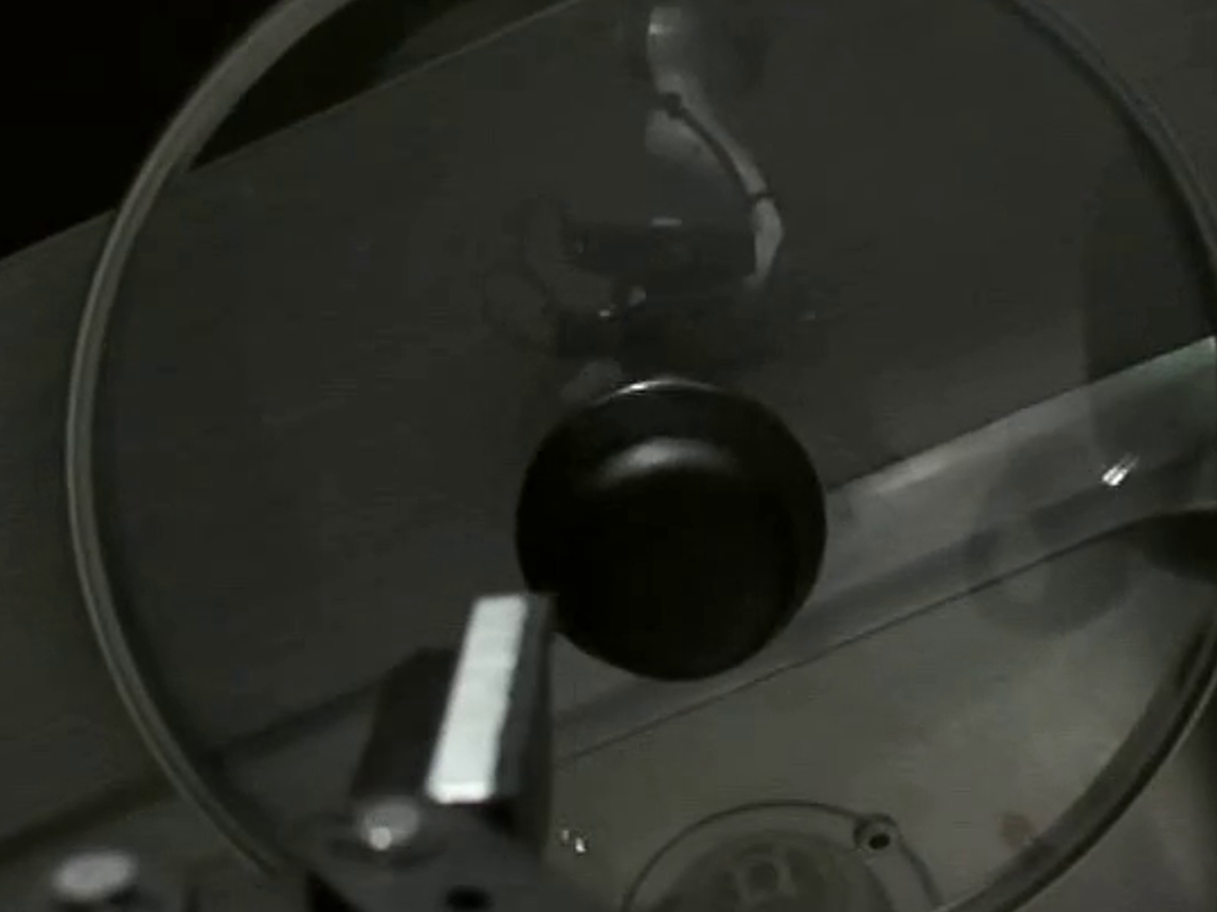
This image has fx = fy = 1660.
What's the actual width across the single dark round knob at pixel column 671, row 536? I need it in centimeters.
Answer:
5.5 cm
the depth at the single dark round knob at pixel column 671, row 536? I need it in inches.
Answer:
11.4 in
